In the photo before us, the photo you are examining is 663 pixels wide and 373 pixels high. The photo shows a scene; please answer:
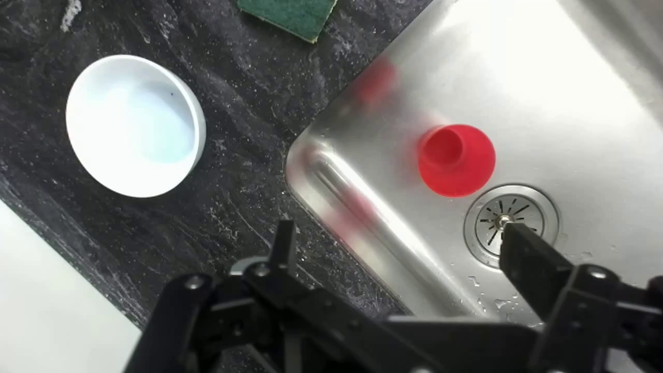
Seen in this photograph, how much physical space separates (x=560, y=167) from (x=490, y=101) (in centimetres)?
12.0

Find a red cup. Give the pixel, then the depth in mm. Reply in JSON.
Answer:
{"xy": [455, 160], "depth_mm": 472}

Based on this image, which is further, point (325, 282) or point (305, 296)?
point (325, 282)

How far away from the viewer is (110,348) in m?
0.279

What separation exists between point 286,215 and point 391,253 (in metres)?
0.173

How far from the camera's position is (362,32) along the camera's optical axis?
1.036 ft

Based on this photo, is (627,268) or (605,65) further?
(627,268)

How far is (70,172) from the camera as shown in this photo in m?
0.340

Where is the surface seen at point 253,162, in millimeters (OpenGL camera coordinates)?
(-73, 24, -358)

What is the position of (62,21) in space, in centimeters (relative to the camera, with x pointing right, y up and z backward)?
(-24.6, 15.3, -34.9)

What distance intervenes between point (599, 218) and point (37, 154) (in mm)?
609

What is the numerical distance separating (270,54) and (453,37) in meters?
0.230

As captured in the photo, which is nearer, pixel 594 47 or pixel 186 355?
pixel 186 355

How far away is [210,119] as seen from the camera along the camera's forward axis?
35.4 cm

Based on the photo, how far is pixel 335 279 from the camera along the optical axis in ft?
1.232

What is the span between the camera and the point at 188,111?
34.8cm

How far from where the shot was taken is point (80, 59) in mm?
356

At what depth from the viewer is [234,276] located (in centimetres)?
11.9
